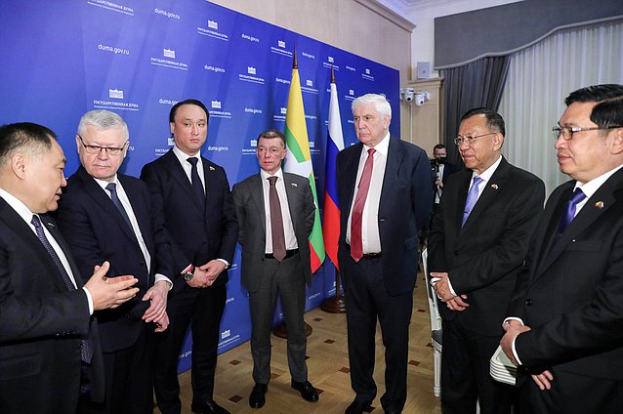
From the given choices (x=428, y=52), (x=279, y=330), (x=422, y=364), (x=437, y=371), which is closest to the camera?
(x=437, y=371)

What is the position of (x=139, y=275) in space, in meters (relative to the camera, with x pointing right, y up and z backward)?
(-0.73, -0.29, -1.83)

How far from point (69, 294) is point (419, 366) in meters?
2.44

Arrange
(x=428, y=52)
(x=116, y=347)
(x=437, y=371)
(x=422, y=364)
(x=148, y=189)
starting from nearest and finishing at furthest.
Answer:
(x=116, y=347)
(x=148, y=189)
(x=437, y=371)
(x=422, y=364)
(x=428, y=52)

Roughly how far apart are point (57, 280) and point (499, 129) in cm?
189

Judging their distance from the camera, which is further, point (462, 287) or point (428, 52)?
point (428, 52)

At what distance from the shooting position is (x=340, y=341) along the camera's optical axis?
3.59 metres

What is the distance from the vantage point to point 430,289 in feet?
8.13

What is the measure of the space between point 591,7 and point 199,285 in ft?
18.7

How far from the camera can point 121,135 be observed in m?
1.83

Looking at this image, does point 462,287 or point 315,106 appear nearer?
point 462,287

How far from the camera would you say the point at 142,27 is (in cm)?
273

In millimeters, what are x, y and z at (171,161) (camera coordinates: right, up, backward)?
(-758, 246, -2346)

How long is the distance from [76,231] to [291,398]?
5.44 feet

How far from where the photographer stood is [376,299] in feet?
7.68

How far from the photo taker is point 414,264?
7.77ft

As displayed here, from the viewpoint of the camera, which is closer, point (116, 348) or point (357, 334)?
point (116, 348)

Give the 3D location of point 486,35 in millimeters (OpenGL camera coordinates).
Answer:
(2399, 2345, -5934)

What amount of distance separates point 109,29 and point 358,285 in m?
2.08

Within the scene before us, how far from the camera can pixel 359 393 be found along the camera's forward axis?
7.95 feet

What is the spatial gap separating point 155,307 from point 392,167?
1.36 meters

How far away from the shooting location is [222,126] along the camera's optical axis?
3324 millimetres

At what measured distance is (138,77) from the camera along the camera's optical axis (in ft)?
8.92
